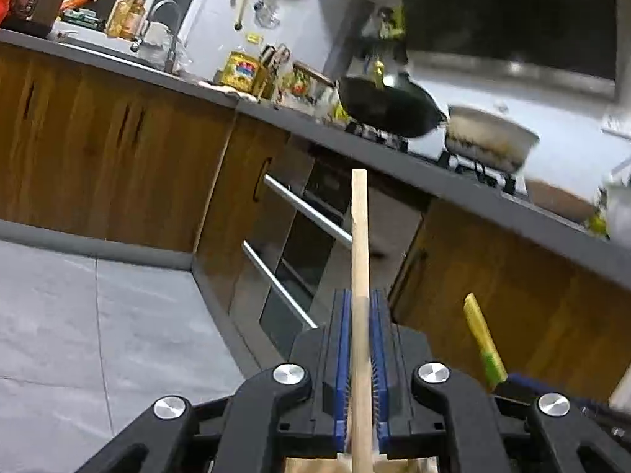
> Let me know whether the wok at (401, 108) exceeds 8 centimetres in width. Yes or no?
Yes.
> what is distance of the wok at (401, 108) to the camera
Depth: 43.1 inches.
